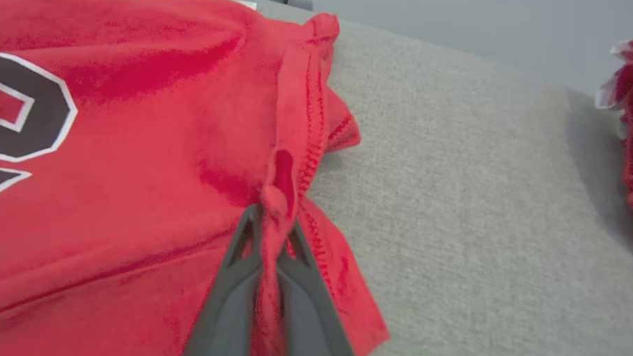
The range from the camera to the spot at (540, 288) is 6.0 inches.
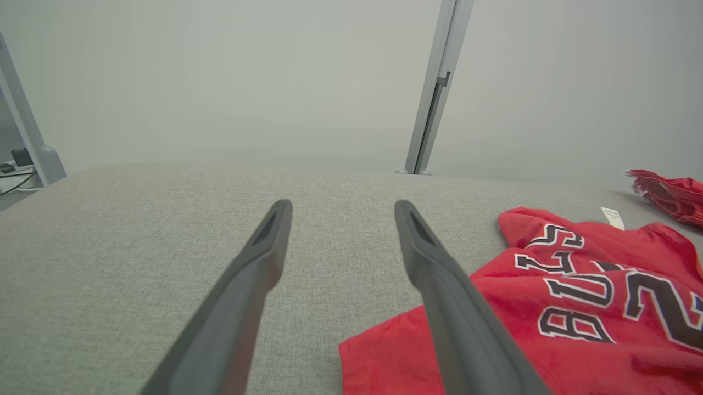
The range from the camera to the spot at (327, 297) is 8.5 inches.
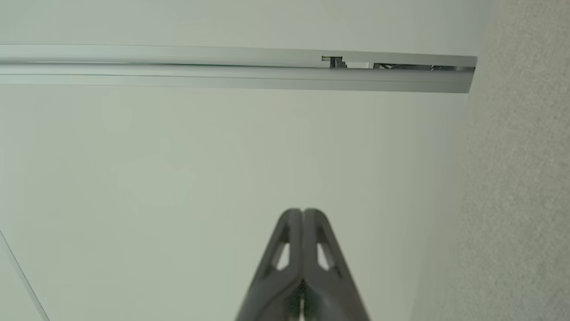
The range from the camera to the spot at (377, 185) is 31.1 inches.
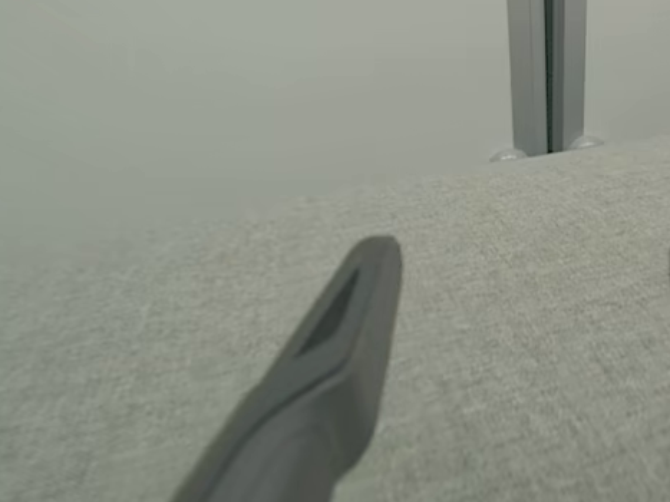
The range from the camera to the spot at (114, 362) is 7.7 inches.
